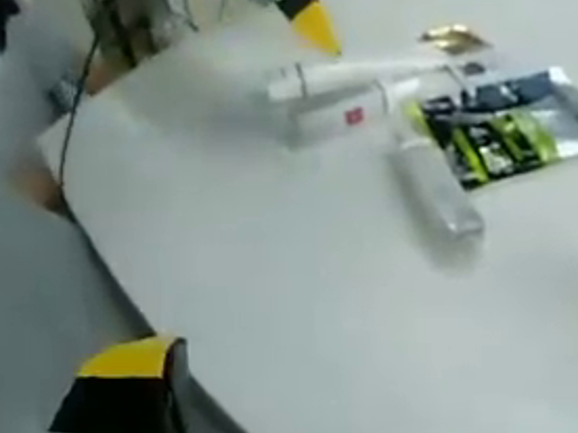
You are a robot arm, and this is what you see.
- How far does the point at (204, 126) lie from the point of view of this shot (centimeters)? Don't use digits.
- forty-four centimetres
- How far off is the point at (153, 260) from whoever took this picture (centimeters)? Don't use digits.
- thirty-three centimetres
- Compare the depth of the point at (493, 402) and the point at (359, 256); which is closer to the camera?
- the point at (493, 402)
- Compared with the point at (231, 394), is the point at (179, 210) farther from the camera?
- yep
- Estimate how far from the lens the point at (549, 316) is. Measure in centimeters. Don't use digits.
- twenty-two centimetres
